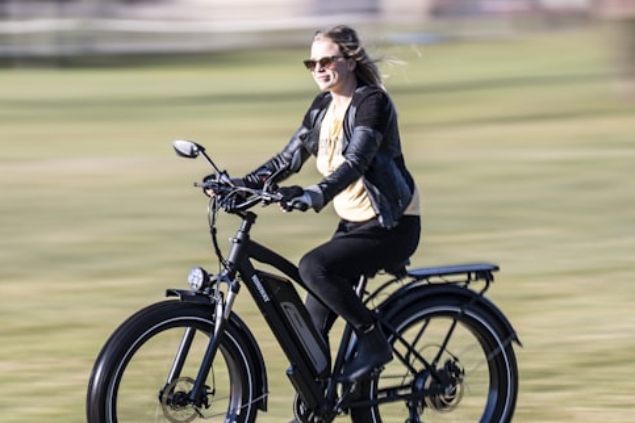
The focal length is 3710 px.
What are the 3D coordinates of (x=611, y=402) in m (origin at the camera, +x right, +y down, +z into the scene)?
(1.36, 0.89, 17.18)

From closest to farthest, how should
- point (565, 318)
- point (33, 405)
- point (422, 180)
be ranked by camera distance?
point (33, 405)
point (565, 318)
point (422, 180)

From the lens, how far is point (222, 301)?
1386 cm

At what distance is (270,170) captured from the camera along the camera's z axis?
1427 cm

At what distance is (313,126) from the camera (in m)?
14.2

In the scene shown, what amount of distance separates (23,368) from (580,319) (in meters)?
3.85

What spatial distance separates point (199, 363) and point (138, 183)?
27354 mm

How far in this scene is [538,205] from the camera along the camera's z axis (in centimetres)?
3430

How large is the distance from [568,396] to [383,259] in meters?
3.65

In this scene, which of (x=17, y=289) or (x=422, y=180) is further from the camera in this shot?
(x=422, y=180)

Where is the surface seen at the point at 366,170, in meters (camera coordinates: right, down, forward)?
(0.18, -0.15, 13.71)

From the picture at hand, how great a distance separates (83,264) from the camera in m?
27.9

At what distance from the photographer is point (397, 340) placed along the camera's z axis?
1459 centimetres

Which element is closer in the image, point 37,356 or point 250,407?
point 250,407

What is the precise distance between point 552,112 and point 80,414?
43.7 metres

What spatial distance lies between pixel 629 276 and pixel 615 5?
39.7 m

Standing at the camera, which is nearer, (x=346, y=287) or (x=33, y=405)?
(x=346, y=287)

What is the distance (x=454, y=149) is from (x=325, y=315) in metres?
34.3

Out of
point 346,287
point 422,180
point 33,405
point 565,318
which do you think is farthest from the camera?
point 422,180

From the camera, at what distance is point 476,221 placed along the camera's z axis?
32.1 metres

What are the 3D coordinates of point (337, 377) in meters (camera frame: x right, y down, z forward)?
(0.08, 0.64, 14.37)

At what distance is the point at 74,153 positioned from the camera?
167 feet

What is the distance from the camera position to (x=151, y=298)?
24.5 m
